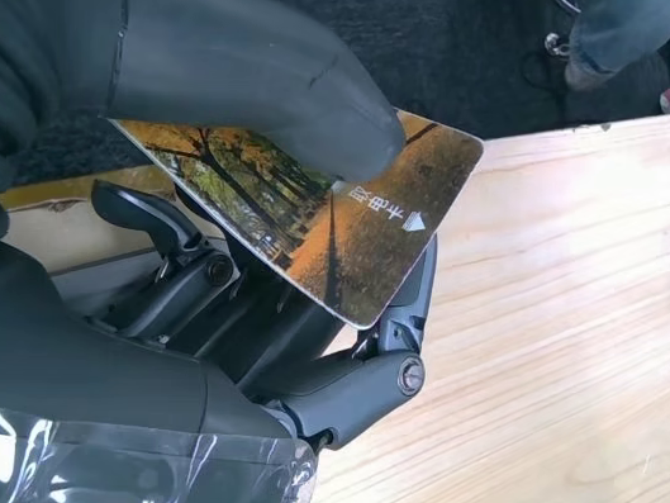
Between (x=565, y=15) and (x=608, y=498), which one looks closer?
(x=608, y=498)

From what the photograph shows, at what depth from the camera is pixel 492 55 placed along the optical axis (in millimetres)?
1140

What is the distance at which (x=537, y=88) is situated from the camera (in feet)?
3.920

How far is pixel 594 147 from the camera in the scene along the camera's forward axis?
0.267m

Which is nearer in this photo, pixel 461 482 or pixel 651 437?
pixel 461 482

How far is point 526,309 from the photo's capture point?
255 mm

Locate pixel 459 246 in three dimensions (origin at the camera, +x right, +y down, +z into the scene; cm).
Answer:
(5.5, -0.2, 23.7)

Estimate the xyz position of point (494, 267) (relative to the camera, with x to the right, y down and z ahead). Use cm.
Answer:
(7.4, 0.8, 24.6)

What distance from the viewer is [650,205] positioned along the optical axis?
0.942ft

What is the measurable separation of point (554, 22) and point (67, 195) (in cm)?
127.3

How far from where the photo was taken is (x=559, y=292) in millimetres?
263

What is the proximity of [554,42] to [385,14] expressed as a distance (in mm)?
420

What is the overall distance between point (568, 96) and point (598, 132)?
1088 mm

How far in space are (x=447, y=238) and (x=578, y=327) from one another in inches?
3.75

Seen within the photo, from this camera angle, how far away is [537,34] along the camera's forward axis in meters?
1.183

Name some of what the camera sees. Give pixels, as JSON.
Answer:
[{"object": "card", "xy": [332, 219]}]

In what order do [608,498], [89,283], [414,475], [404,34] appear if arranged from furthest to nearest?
[404,34] > [608,498] > [414,475] > [89,283]

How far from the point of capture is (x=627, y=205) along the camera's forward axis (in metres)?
0.279
